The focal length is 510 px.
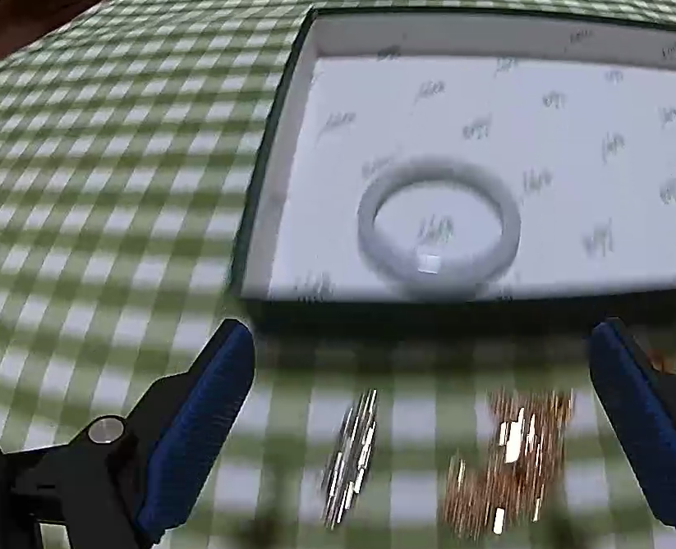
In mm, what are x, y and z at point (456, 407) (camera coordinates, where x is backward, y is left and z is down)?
(-170, -40, 47)

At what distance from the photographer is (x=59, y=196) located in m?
0.252

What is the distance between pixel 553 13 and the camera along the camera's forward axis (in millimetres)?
268

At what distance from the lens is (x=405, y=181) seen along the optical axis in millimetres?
230

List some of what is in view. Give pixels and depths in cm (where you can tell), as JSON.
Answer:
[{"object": "gold chain", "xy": [510, 463]}, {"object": "shallow white-lined box", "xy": [588, 28], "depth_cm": 27.0}, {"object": "pale bangle", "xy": [438, 233]}]

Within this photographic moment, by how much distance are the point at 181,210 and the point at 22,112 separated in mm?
196

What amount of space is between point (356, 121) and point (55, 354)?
0.630ft

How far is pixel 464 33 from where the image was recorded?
0.284 metres

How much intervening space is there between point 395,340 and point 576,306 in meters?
0.066

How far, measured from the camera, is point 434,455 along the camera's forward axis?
0.161 m

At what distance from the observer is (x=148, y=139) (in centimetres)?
27.4

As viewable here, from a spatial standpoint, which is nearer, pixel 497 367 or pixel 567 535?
pixel 567 535

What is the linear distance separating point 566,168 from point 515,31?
4.43 inches

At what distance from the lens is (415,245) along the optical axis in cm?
21.0

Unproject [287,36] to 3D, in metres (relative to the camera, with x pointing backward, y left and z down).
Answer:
(-0.332, 0.041, -0.167)

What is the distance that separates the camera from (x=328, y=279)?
0.673ft

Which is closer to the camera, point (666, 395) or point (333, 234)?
point (666, 395)

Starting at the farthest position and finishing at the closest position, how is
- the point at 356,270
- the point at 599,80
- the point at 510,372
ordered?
1. the point at 599,80
2. the point at 356,270
3. the point at 510,372
